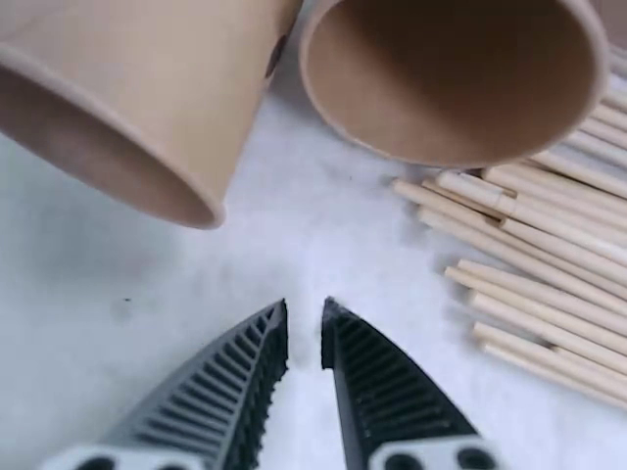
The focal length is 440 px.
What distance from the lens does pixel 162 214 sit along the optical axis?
122mm

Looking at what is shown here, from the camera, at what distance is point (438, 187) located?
5.55 inches

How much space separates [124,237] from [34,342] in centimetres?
4.0

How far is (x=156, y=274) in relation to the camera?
0.451 ft

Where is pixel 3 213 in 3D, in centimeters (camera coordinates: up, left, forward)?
(0.7, 9.7, 13.8)

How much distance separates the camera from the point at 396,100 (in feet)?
0.457

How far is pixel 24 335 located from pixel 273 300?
7.5cm

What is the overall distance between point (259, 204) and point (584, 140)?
11.0cm

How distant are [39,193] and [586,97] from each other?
153 millimetres

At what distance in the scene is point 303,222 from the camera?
5.61 inches

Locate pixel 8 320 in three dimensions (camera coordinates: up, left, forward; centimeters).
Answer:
(-2.5, 9.2, 13.3)

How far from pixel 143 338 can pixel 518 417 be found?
0.116 m

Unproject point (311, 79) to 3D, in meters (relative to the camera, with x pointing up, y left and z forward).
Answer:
(0.041, 0.001, 0.117)

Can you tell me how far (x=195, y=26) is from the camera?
86 millimetres

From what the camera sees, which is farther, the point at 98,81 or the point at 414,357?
the point at 414,357

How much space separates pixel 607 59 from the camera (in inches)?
3.46

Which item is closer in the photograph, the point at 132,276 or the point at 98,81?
the point at 98,81

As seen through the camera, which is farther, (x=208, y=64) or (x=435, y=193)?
(x=435, y=193)

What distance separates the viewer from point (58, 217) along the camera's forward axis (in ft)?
0.455

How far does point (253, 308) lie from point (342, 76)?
0.245 feet

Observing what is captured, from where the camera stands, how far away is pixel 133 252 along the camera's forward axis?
138mm
